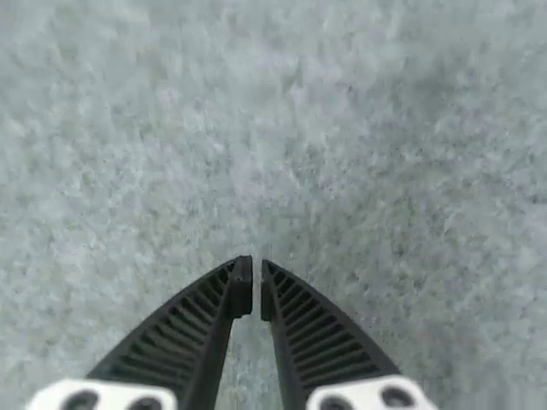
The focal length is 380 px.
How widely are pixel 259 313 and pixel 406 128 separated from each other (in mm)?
94

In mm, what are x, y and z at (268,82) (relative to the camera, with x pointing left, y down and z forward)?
(5, -51, 160)

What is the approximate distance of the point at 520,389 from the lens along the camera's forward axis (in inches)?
5.50

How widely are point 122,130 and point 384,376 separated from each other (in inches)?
5.16

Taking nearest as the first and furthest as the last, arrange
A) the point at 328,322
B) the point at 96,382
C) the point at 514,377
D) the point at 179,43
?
the point at 96,382 < the point at 328,322 < the point at 514,377 < the point at 179,43

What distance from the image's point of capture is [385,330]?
143 millimetres

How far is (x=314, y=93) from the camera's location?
160 mm

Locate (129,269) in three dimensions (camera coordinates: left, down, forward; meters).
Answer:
(0.057, 0.024, 0.145)

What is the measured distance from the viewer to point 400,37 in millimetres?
166

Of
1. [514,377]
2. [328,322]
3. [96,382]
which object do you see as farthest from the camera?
[514,377]

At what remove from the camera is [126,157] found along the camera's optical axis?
153 mm

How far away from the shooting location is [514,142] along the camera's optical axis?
6.22 inches

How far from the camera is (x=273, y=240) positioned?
14.8 cm

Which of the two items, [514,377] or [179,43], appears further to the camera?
[179,43]

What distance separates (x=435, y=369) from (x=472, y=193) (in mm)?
68

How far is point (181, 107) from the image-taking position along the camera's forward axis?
15.8 cm

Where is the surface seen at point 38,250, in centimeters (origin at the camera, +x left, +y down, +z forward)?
(9.2, 1.7, 14.6)

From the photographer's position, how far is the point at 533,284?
14.7 cm

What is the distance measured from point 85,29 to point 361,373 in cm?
16.9

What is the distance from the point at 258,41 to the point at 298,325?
120 mm

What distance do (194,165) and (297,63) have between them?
61 millimetres

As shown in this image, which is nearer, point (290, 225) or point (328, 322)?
point (328, 322)

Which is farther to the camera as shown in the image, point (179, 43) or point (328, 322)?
point (179, 43)
